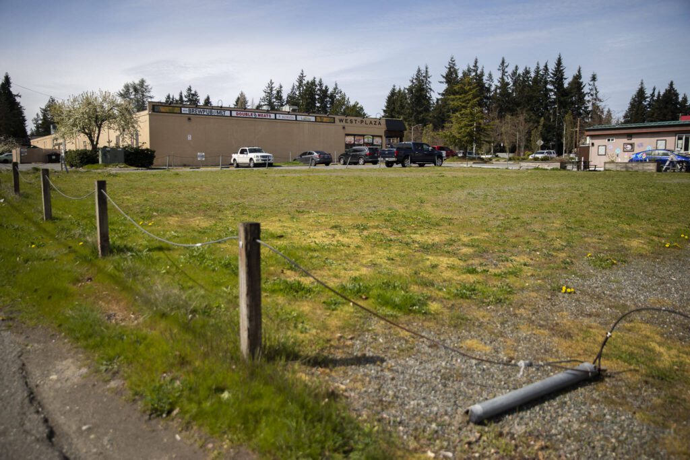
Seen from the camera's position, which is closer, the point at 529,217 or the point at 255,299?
the point at 255,299

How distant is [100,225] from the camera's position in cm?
728

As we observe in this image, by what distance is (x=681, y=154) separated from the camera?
38.1m

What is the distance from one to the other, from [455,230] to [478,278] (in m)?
3.67

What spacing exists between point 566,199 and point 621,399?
13.8 m

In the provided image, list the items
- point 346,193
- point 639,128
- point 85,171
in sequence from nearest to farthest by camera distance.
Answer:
point 346,193
point 85,171
point 639,128

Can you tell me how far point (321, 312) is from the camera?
5508 mm

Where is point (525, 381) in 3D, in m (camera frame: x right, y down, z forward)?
(1.53, 1.29, 4.16)

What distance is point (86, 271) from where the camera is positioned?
676 cm

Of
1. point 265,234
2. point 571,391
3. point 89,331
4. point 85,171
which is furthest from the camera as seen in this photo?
point 85,171

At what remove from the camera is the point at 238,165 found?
140 feet

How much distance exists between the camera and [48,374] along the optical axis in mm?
4082

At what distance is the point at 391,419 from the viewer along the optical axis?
3.54 metres

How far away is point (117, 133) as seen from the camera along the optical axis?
164 feet

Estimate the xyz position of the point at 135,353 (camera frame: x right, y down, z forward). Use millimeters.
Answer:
(-1837, 1083, 4289)

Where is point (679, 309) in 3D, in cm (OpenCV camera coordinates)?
(423, 101, 618)

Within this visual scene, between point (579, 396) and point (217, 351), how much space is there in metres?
3.01

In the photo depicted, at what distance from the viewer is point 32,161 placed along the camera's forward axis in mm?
56188

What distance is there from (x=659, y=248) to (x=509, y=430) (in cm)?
788

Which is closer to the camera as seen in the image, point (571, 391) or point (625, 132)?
point (571, 391)

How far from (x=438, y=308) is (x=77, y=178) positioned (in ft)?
72.2

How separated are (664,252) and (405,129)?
5922 cm
